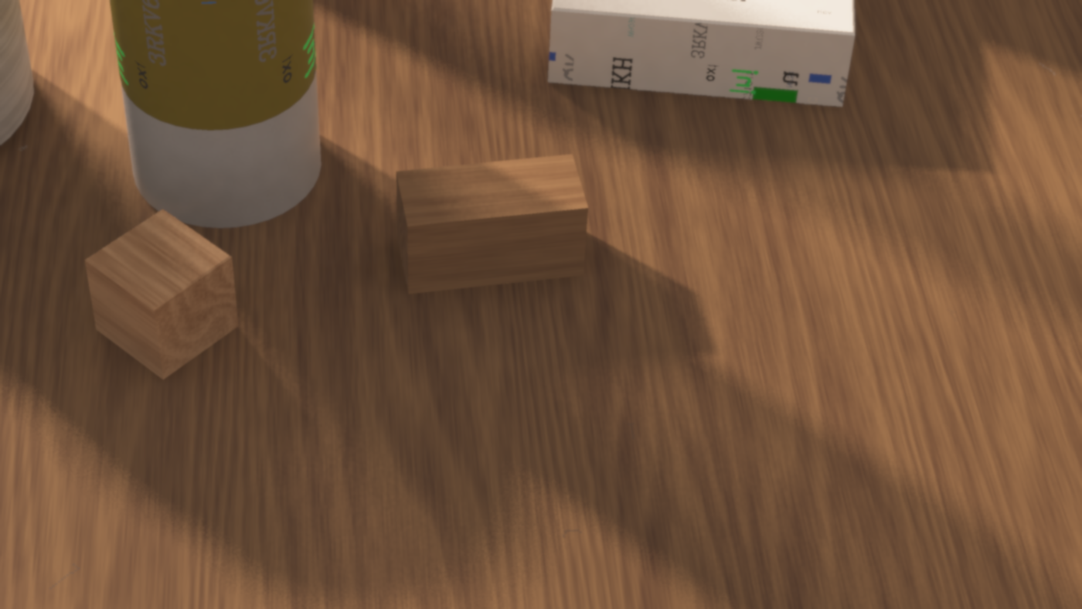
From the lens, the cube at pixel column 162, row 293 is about 60 cm away.
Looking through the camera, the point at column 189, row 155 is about 64 cm away.
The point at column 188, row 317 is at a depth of 61 cm.
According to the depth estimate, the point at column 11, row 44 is 66 cm from the camera.
